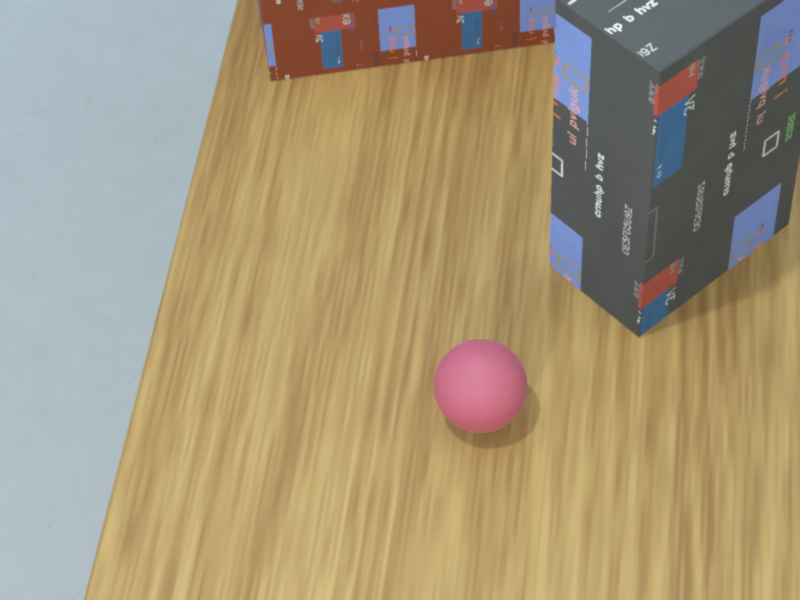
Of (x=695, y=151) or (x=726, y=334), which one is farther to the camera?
(x=726, y=334)

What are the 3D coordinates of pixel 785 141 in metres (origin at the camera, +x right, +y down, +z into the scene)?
(0.167, -0.069, 0.874)

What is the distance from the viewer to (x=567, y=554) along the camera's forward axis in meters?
0.820

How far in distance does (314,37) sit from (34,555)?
0.764 meters

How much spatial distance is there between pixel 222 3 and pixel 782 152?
4.028 feet

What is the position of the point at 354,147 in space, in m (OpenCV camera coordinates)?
(-0.022, -0.074, 0.971)

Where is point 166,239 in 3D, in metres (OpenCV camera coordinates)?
(-0.213, -0.055, 1.833)

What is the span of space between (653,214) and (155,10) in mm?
1277

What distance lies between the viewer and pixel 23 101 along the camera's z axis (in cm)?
195.4

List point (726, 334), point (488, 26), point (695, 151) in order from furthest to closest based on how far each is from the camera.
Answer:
1. point (488, 26)
2. point (726, 334)
3. point (695, 151)

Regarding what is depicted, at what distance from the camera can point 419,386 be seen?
2.879ft

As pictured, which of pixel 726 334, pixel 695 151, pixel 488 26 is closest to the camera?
pixel 695 151

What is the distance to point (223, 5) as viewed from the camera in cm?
203.0

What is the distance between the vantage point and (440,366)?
846 mm

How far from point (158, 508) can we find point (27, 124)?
115.0 centimetres

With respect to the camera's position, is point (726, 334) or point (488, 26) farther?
point (488, 26)

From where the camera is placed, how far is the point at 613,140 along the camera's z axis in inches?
32.14

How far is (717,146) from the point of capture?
83.2cm

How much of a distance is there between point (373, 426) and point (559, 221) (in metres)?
0.123

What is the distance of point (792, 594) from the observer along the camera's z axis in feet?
2.637

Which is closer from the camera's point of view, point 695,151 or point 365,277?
point 695,151

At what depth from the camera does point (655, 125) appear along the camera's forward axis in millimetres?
786

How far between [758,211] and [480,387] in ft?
0.529
